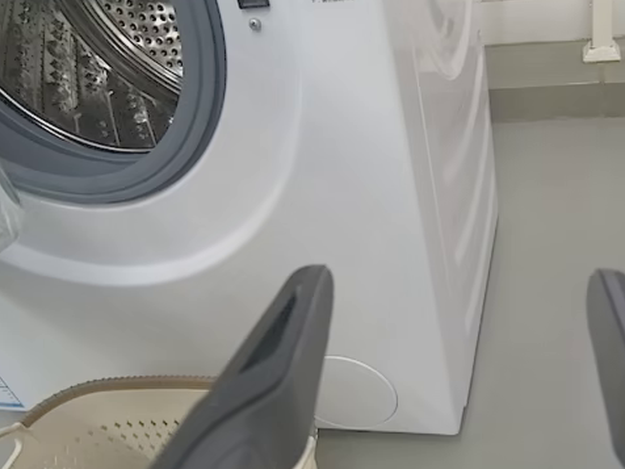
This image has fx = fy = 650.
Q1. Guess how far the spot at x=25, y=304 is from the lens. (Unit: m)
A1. Approximately 0.668 meters

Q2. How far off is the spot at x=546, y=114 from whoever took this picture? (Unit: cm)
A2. Approximately 107.9 centimeters

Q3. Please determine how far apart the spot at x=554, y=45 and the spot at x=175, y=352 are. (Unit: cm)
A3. Approximately 88.2 centimeters

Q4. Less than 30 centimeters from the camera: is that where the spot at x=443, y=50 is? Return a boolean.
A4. False

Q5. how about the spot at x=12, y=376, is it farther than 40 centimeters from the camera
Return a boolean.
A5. True

